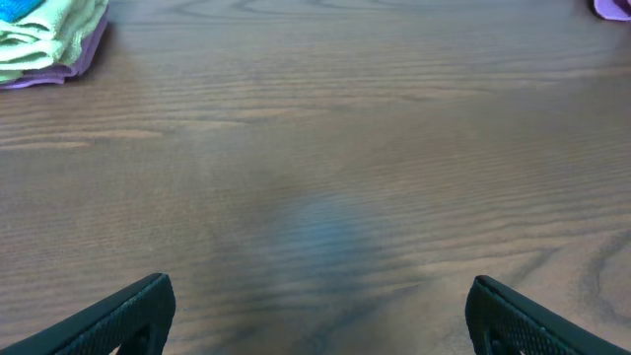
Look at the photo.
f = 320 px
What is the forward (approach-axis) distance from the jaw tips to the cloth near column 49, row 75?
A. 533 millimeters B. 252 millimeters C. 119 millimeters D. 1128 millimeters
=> B
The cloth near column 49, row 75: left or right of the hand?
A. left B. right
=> A
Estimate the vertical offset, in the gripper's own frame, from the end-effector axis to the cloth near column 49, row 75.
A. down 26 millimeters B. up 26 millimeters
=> B
